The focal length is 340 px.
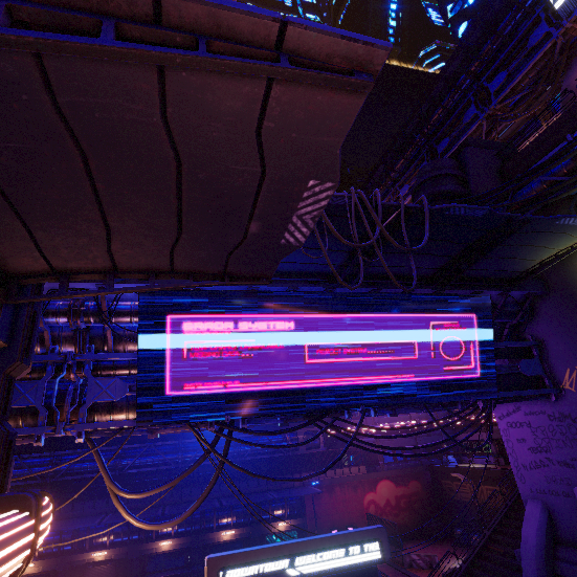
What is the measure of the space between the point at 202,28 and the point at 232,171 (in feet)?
4.40

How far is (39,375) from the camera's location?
10.4 meters

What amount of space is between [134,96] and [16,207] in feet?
6.79

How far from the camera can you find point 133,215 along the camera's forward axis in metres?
4.04

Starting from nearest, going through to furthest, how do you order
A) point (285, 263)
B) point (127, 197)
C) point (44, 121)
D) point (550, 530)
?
point (44, 121) → point (127, 197) → point (285, 263) → point (550, 530)

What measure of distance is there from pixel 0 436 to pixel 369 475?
3531 cm

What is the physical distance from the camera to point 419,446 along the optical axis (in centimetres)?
1384

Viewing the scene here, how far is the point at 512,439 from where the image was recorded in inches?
695

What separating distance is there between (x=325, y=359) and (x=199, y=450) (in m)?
22.5

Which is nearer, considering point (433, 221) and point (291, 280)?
point (433, 221)

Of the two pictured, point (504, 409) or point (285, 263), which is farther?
point (504, 409)

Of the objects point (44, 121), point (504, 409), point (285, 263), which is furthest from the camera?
point (504, 409)

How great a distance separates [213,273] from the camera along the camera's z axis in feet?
18.5

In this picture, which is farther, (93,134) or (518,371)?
(518,371)

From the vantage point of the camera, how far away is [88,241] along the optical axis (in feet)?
14.3

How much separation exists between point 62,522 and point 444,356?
29098 mm

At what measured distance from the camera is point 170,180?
143 inches

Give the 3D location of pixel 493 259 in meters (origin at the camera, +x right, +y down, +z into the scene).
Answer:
(7.98, -1.12, 13.64)

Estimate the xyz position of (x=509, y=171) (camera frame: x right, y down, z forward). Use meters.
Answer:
(13.52, -7.17, 21.71)

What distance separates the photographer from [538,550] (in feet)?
49.4

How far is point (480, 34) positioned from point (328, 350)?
137ft

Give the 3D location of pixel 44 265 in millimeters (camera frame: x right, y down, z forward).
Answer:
(-3539, -330, 4673)

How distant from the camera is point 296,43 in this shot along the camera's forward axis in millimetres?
2547
